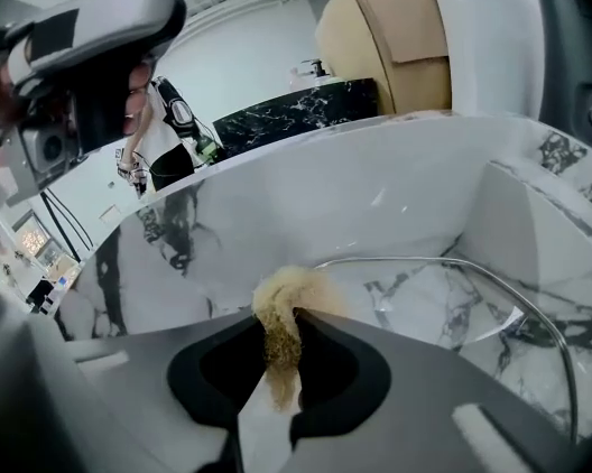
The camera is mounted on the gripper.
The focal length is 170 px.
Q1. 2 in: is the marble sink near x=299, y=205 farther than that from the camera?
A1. yes

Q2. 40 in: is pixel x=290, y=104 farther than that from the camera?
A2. no

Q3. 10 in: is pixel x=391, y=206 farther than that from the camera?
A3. no

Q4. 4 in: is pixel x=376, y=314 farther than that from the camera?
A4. yes

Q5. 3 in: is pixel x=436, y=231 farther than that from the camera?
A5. yes

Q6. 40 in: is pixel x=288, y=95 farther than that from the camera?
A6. no

